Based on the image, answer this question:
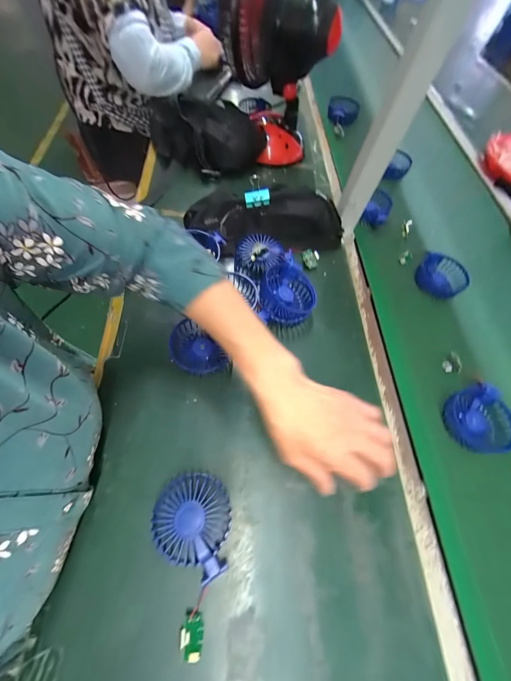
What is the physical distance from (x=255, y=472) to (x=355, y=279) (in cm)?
36.5

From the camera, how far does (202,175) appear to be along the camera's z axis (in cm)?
57.4

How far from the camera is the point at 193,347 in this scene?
1.272ft

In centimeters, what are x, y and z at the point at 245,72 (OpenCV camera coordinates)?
(-2.3, -59.4, 59.8)

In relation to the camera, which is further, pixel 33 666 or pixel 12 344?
pixel 33 666

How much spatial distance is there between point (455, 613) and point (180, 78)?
43.63 inches

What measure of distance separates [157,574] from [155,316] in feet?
1.054

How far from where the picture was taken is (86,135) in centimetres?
79.2

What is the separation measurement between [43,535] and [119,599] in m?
0.121

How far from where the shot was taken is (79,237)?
0.735ft

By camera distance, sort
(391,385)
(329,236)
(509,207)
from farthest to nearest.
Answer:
1. (509,207)
2. (329,236)
3. (391,385)

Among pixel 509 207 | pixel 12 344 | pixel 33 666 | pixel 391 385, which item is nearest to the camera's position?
pixel 12 344

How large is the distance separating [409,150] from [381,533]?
718 millimetres

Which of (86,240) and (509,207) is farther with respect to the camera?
(509,207)

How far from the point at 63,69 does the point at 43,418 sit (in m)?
0.964

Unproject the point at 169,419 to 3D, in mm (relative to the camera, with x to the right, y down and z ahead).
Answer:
(-115, 106, 360)

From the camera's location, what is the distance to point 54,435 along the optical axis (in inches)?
9.42

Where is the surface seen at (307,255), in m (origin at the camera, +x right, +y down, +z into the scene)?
(0.093, -0.151, 0.482)

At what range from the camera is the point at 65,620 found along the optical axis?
0.877 feet

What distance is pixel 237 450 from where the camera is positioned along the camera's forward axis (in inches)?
13.98

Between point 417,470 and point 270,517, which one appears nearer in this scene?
point 270,517

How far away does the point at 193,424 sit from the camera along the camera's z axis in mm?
362

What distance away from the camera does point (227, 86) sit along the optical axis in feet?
2.517
